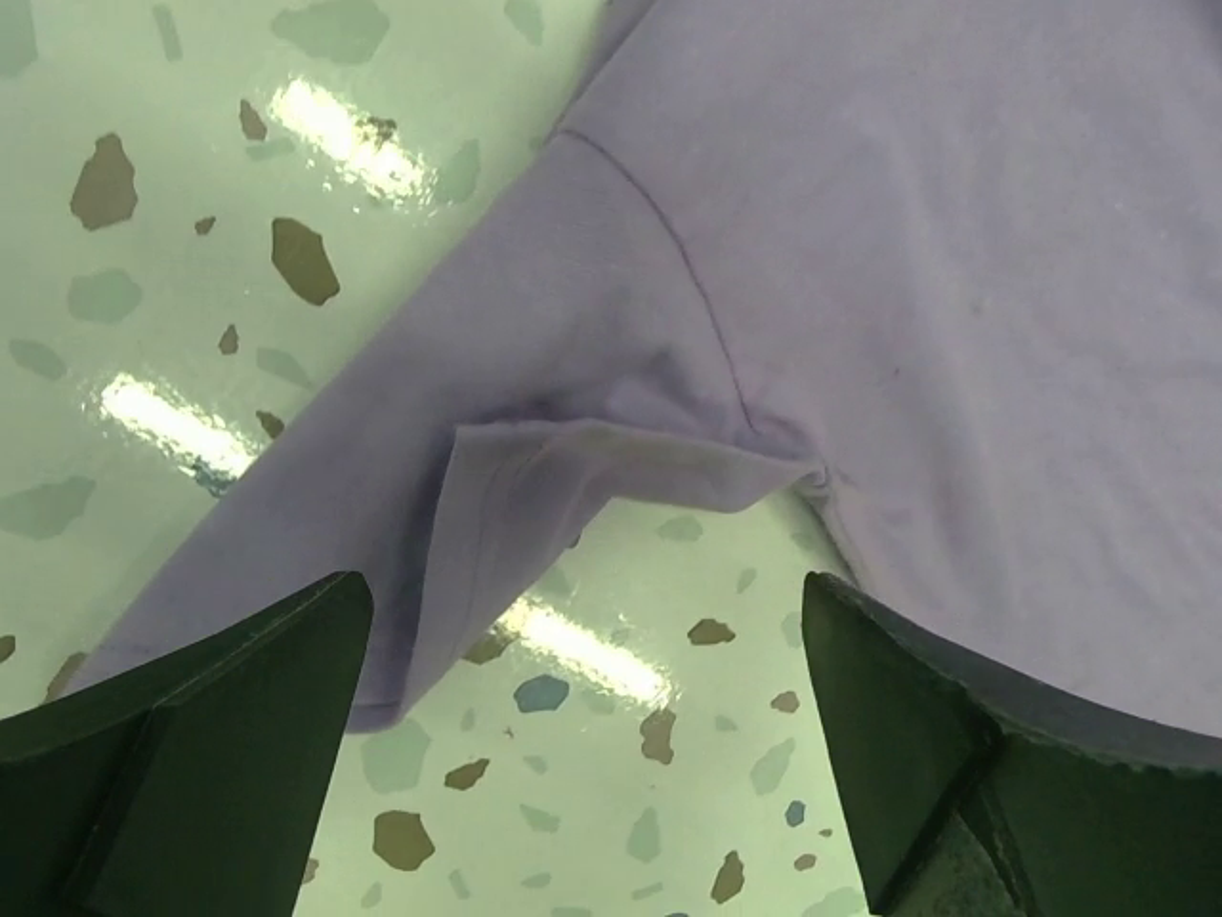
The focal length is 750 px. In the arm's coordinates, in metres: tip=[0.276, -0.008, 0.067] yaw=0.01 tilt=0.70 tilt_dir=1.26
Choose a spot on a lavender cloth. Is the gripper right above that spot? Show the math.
Lavender cloth: at (871, 247)
Going straight down, the gripper lands at: (538, 520)
Offset right in the image ≈ 0.100 m
Offset up in the image ≈ 0.074 m
Image right, in the arm's axes = (cos(yaw), sin(yaw)) = (cos(0.01), sin(0.01)) = (1.000, 0.010)
Image up, in the arm's axes = (-sin(yaw), cos(yaw)) = (-0.010, 1.000)
Move = offset right * image right + offset up * image up = 0.100 * (1.000, 0.010) + 0.074 * (-0.010, 1.000) = (0.099, 0.075) m
Target = tip + move = (0.276, -0.008) + (0.099, 0.075) = (0.375, 0.067) m
Distance to move = sqrt(0.099^2 + 0.075^2) = 0.124 m
Lined up (within 0.02 m)? 0.124 >= 0.02, so no
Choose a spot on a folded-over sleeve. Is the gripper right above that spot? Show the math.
Folded-over sleeve: at (548, 381)
Going straight down, the gripper lands at: (538, 520)
Offset right in the image ≈ 0.003 m
Offset up in the image ≈ 0.037 m
Image right, in the arm's axes = (cos(yaw), sin(yaw)) = (cos(0.01), sin(0.01)) = (1.000, 0.010)
Image up, in the arm's axes = (-sin(yaw), cos(yaw)) = (-0.010, 1.000)
Move = offset right * image right + offset up * image up = 0.003 * (1.000, 0.010) + 0.037 * (-0.010, 1.000) = (0.003, 0.037) m
Target = tip + move = (0.276, -0.008) + (0.003, 0.037) = (0.279, 0.029) m
Distance to move = sqrt(0.003^2 + 0.037^2) = 0.037 m
Lined up (within 0.02 m)? 0.037 >= 0.02, so no
